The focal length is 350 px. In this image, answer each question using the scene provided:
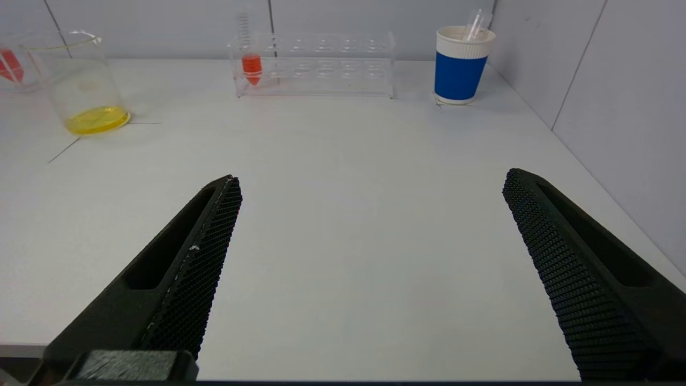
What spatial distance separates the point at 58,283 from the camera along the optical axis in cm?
25.9

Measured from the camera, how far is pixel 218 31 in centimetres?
64.4

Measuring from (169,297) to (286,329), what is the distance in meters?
0.169

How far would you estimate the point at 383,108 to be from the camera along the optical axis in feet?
1.622

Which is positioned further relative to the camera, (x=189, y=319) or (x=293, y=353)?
(x=293, y=353)

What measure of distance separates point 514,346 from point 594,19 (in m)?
0.356

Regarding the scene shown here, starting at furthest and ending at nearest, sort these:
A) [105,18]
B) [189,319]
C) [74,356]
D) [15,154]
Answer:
1. [105,18]
2. [15,154]
3. [189,319]
4. [74,356]

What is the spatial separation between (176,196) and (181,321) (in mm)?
290

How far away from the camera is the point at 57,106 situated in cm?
40.9

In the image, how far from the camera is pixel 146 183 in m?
0.356

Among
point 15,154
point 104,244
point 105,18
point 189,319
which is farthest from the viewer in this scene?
point 105,18

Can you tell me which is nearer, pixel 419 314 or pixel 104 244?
pixel 419 314

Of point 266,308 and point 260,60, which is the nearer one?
point 266,308

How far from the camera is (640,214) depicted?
30.9 centimetres

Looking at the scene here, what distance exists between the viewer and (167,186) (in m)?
0.353

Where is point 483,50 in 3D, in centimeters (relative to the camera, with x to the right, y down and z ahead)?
(17.8, -18.9, 44.7)

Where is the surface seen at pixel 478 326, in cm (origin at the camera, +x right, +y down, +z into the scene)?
(8.9, 8.6, 23.3)

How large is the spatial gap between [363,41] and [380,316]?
0.557 meters

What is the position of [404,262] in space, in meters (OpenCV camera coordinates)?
(0.047, 0.051, 0.276)

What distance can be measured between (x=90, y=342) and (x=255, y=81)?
0.513 meters

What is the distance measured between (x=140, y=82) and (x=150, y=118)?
15.3 centimetres

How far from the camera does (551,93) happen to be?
44.8 cm

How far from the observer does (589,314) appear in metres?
0.080
